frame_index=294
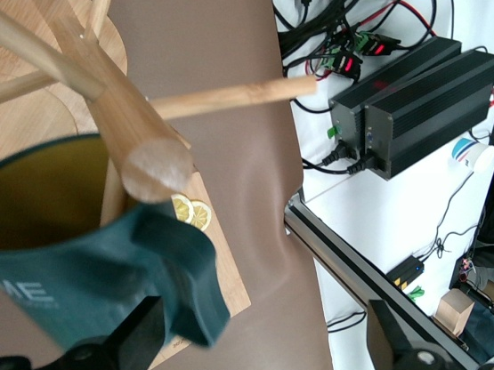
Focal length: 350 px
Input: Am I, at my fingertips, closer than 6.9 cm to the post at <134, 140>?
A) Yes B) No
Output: B)
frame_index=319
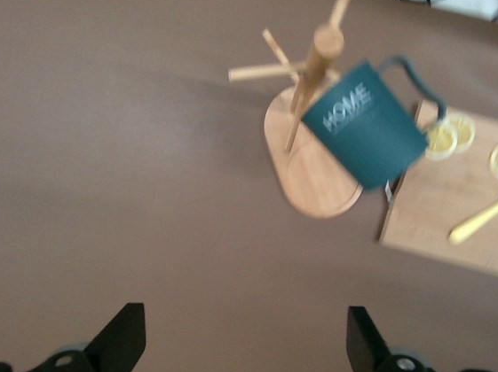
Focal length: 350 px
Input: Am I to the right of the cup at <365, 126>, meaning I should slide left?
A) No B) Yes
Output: A)
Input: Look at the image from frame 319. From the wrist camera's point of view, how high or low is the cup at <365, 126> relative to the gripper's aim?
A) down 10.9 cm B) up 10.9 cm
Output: B)
